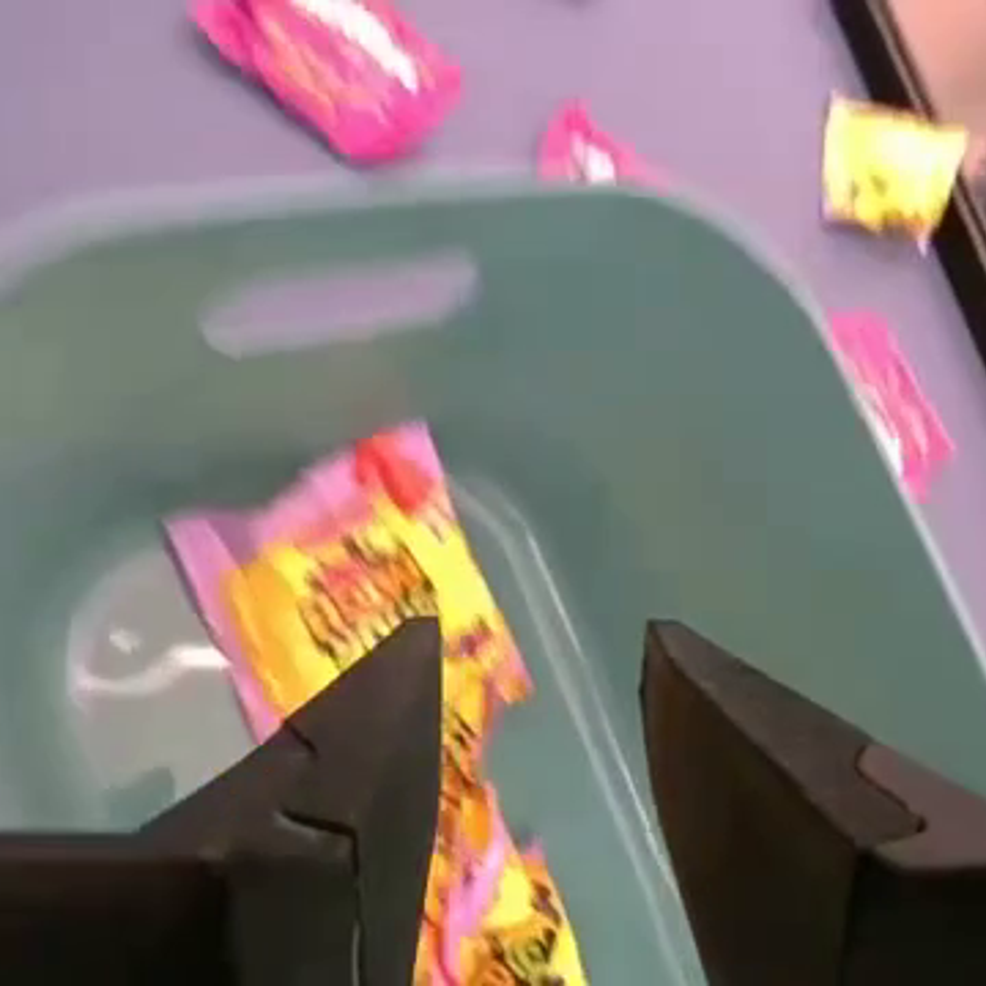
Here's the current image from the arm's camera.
1. Suppose a sheet of paper hides the photo's left half. Would most of the packet at (894,154) be hidden?
1. no 2. yes
1
2. Would you disagree or agree that, from the camera's view, the packet at (894,154) is not on the gripper's right?
1. agree 2. disagree
2
